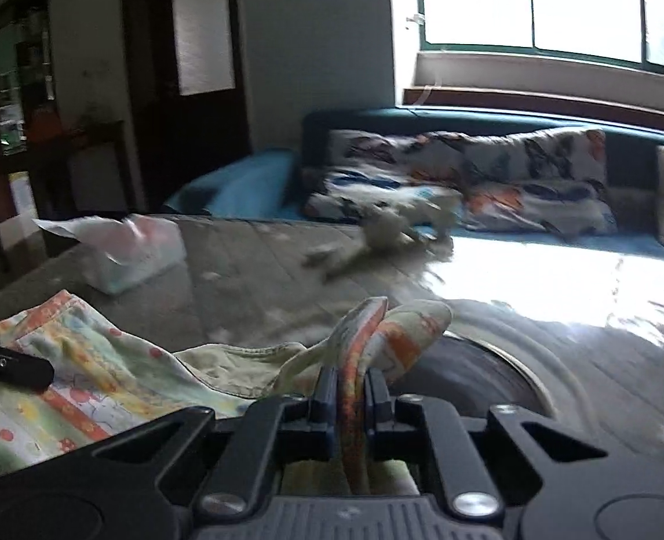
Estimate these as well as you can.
Depth to pixel [251, 129], please.
(a) 788.3 centimetres (b) 1518.5 centimetres (c) 212.5 centimetres (d) 409.3 centimetres
(c)
Where along the depth axis is pixel [343, 217], counting from the camera?
(a) 92.8 centimetres (b) 157.7 centimetres (c) 54.6 centimetres
(b)
Pixel [357, 42] from pixel [251, 129], distance?
(a) 71.1 centimetres (b) 154.2 centimetres
(a)
Less than 4 centimetres between the lens and pixel [500, 417]?
(a) No (b) Yes
(a)
